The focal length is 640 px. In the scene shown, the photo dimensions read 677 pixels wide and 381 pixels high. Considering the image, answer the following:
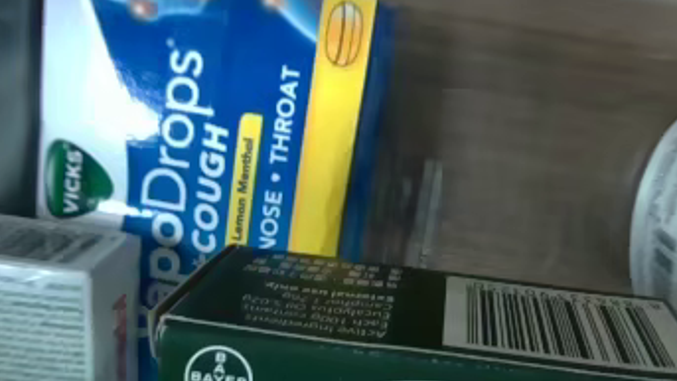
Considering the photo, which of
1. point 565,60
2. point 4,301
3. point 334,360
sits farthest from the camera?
point 565,60

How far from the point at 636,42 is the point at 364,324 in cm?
12.7

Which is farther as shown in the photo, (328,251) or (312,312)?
(328,251)

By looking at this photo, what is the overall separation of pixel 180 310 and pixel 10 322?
87 mm

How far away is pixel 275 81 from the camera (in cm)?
15.0

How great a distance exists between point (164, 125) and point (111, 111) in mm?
13

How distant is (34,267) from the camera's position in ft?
0.47

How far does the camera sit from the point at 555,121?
0.17 m

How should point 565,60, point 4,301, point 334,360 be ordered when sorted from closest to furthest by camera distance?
point 334,360
point 4,301
point 565,60

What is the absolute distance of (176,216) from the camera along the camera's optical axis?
6.26 inches

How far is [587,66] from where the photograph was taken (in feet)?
0.54

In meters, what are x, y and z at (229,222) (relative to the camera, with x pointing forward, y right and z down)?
(0.157, -0.025, 0.007)

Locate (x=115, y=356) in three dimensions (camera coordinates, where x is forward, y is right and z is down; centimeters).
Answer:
(15.4, -5.0, 3.8)

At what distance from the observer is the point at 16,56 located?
0.563 ft

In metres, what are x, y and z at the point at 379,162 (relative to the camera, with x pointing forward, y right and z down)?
(0.182, 0.012, -0.008)

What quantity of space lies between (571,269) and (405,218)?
5.0cm

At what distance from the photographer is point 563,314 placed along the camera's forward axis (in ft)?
0.26

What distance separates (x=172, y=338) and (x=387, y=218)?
116 mm

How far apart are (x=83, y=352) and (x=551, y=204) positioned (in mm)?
120

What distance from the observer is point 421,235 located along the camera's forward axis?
18.4 centimetres

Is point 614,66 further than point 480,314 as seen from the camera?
Yes

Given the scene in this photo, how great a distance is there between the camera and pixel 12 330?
14.5cm

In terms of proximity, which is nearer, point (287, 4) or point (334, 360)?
point (334, 360)
